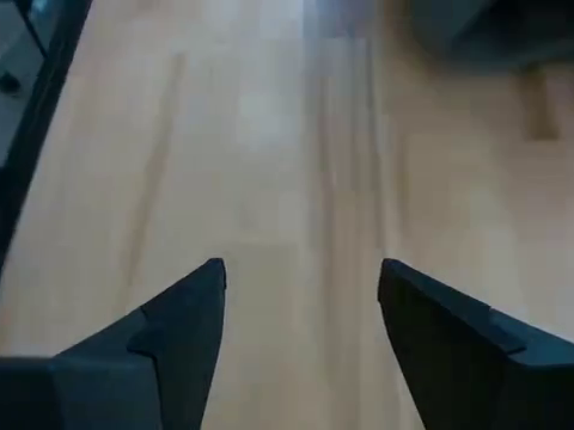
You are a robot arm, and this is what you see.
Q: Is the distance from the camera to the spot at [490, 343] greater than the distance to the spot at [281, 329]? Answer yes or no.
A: No.
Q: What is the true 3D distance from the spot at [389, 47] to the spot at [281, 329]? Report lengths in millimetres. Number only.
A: 181
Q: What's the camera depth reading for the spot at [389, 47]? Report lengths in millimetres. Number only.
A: 240
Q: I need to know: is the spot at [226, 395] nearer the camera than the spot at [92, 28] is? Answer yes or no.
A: Yes.
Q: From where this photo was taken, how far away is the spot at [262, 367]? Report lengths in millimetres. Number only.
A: 167
